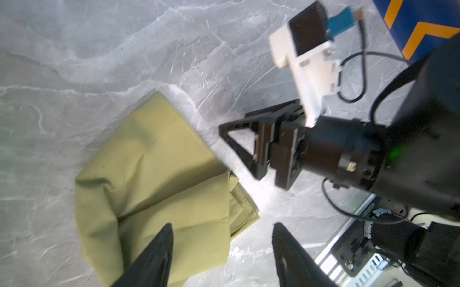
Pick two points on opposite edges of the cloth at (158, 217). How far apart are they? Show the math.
True size ≈ 18.9 cm
Edges: (99, 151), (205, 270)
Size in pixels = sqrt((205 - 99)^2 + (270 - 151)^2) = 159 px
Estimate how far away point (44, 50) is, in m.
0.209
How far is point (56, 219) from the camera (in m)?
0.220
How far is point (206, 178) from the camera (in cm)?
24.9
